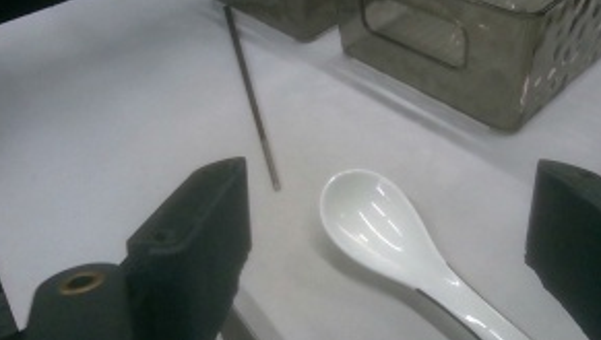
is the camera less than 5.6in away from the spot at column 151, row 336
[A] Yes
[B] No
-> [A]
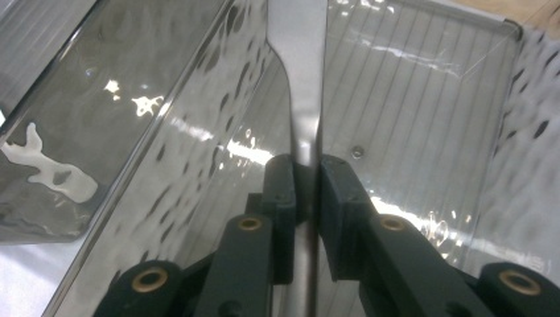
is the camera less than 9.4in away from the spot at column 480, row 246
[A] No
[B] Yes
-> [B]
